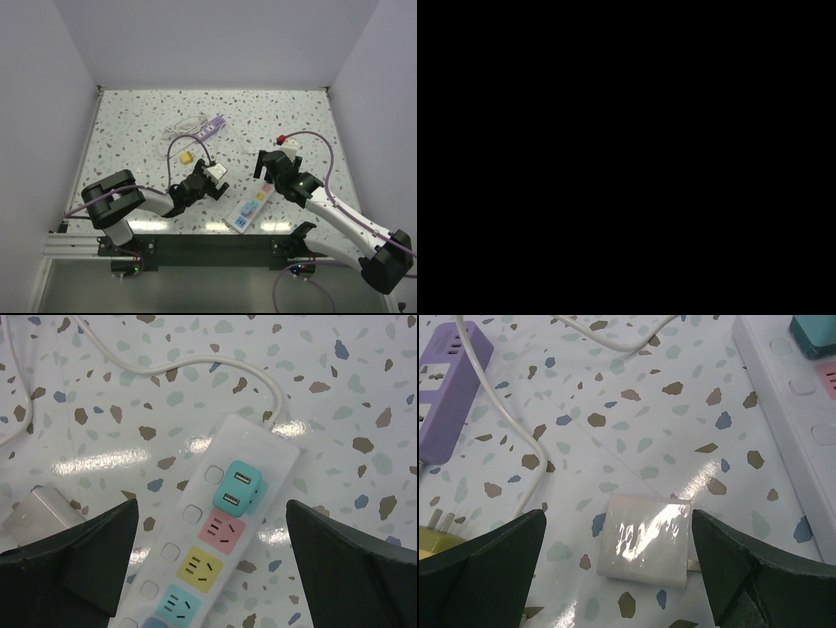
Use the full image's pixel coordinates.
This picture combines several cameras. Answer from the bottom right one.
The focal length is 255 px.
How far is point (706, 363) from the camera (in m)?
0.244
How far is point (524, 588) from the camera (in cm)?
11.8
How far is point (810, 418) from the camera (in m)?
0.175
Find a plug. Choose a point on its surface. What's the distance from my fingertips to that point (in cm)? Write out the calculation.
Where the fingertips would meet: pixel (617, 515), depth ≈ 14.8 cm
Plug: pixel (648, 540), depth ≈ 15.9 cm
Forward = object depth − fingertip depth = 15.9 − 14.8 = 1.1 cm
Right of the fingertips ≈ 1.8 cm
Down from the fingertips ≈ 1.7 cm
Total distance = √(forward² + right² + down²) = √(1.1² + 1.8² + 1.7²) = 2.7 cm
